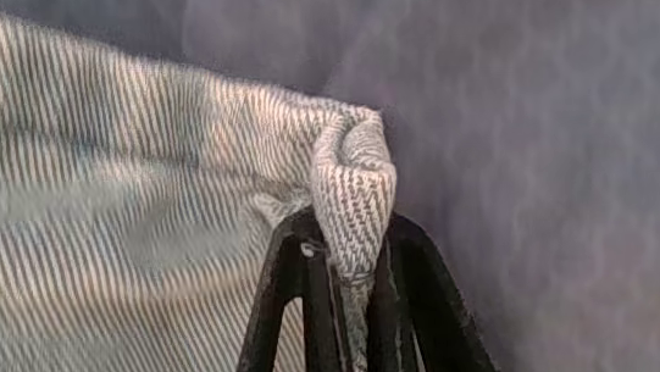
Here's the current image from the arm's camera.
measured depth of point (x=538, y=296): 0.138 meters
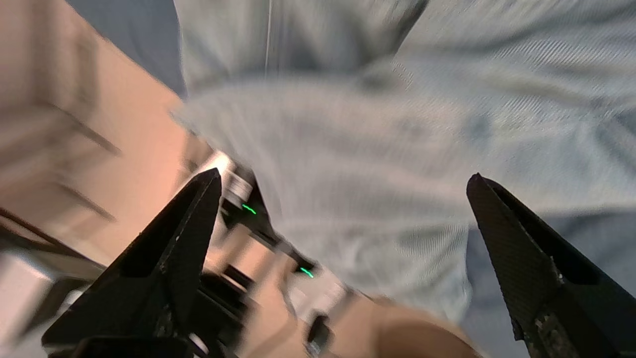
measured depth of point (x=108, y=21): 0.312 meters
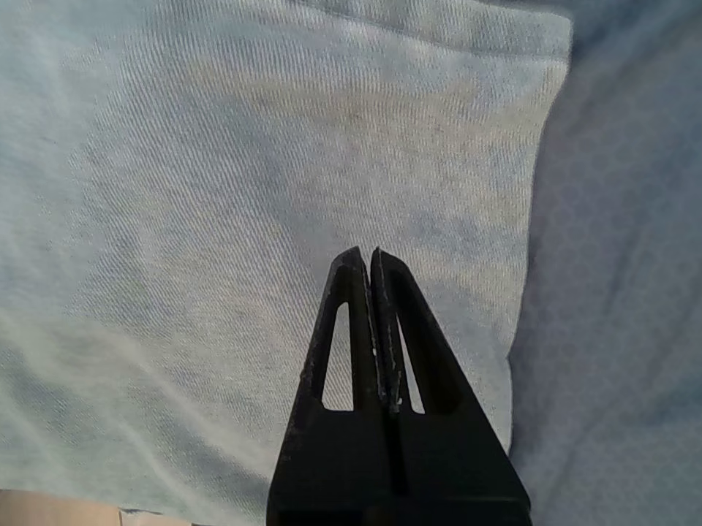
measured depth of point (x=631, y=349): 0.197 meters
